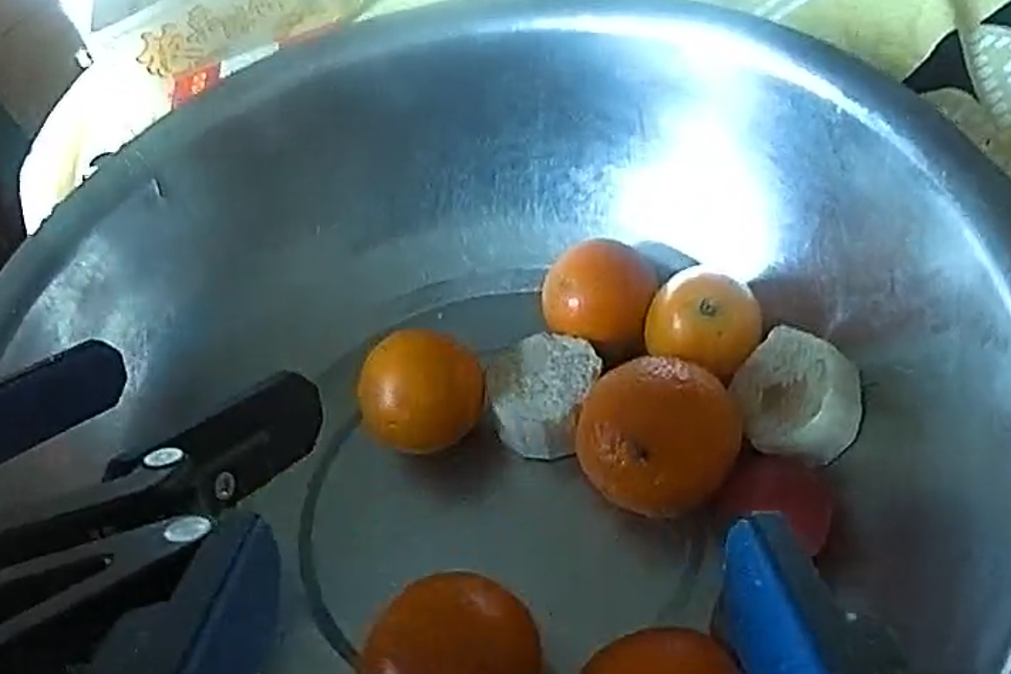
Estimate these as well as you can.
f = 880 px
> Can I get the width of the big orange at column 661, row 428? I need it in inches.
1.6 in
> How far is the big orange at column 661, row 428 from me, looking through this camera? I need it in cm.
20.9 cm
